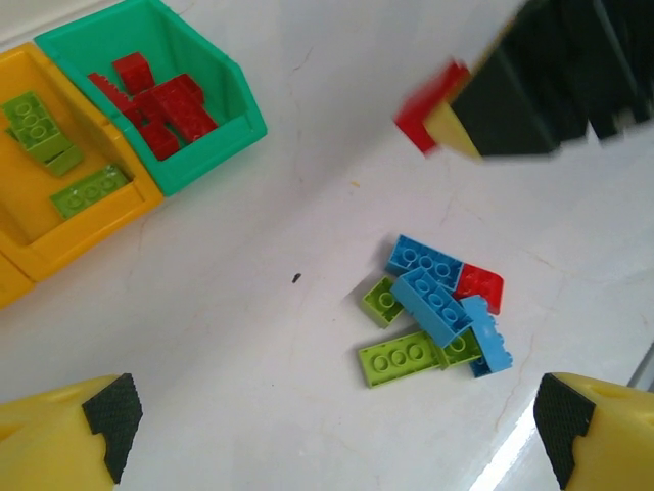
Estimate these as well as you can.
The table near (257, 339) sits 34 centimeters from the camera.
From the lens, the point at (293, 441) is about 31 centimeters away.
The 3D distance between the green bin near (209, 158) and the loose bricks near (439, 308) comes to 25 centimeters.
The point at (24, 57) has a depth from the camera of 35 centimeters.
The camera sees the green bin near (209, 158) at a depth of 37 centimeters.
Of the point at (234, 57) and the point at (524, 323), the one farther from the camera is the point at (234, 57).
